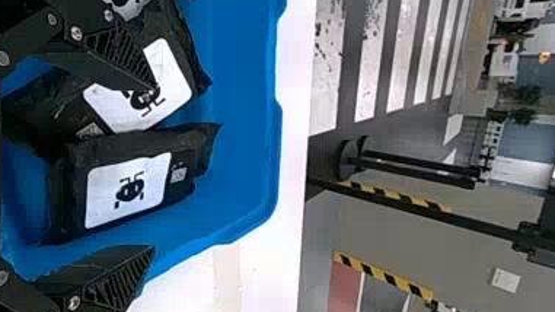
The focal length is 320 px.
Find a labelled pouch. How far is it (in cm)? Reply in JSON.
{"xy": [123, 175], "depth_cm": 22.8}
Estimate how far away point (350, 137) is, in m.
2.537
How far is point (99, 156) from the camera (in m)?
0.208
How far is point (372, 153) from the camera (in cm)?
266.9
